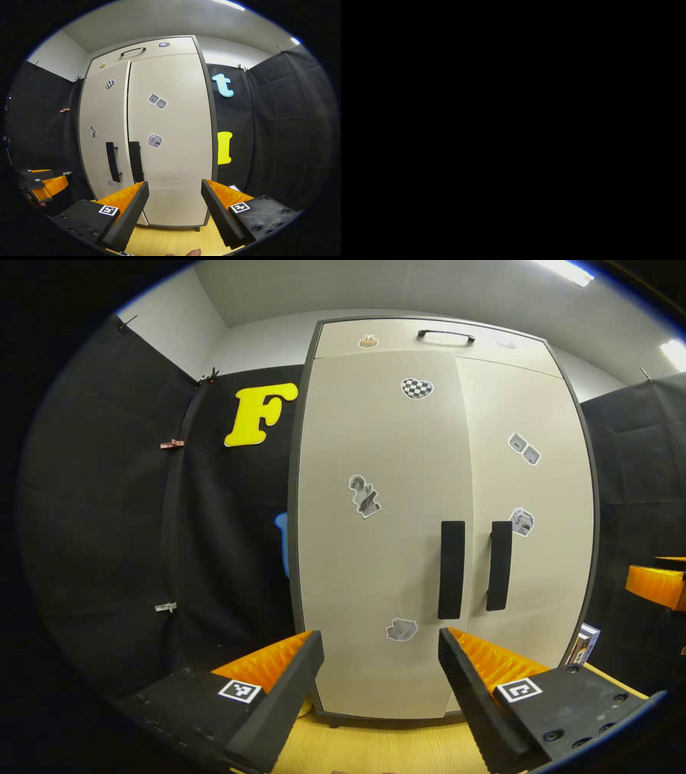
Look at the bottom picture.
For this photo, is the spot at (243, 395) or the cabinet located at (443, 337) closer to the camera?
Answer: cabinet located at (443, 337)
how far between the flat dark bar handle located at (450, 568) and the cabinet located at (443, 337)
Answer in centimetres. No need to be exact. Just the number.
Answer: 48
distance from camera to the flat dark bar handle located at (450, 568) (centimetres)? No need to be exact. Just the number.
Answer: 25
Say the depth of the spot at (300, 486). Answer in centimetres. No need to be exact. Just the number.
Answer: 34
What distance separates the spot at (253, 662) from the camera (centimetres)? No need to be exact. Just the number.
Answer: 10
